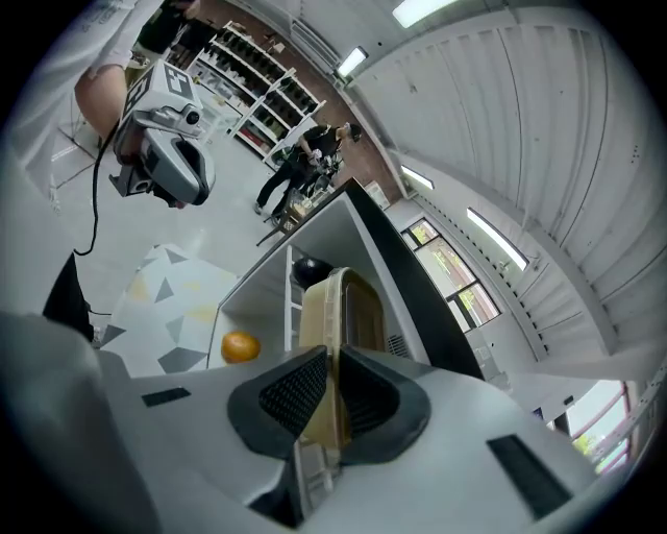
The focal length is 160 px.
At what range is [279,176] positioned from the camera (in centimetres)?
192.3

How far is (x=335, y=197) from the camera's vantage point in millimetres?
215

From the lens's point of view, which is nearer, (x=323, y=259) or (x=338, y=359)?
(x=338, y=359)

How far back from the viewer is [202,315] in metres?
0.343

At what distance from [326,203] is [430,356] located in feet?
0.705

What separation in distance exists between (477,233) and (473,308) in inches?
62.41

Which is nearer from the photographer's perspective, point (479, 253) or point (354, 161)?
point (479, 253)

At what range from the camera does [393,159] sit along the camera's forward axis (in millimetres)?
3756

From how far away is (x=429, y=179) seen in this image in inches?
104.00

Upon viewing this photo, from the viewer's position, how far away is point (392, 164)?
3821mm

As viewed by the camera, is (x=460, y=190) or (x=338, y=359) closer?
(x=338, y=359)

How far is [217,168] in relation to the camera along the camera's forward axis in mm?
1836

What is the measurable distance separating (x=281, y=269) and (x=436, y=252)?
4392 mm

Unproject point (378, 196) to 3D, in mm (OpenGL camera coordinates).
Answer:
(1404, 2185, -4623)

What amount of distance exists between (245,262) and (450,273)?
161.83 inches

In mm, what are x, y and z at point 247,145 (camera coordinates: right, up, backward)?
(-1996, 2778, -2833)

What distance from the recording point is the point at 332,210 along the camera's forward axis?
0.715ft
